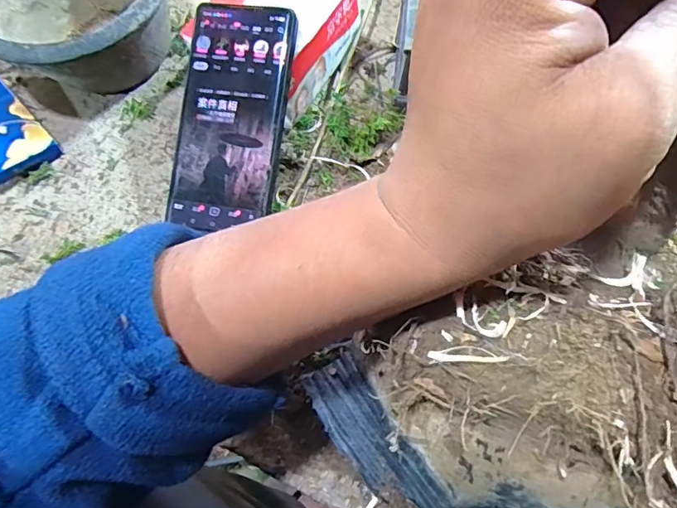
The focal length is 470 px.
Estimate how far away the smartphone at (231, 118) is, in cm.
33.7
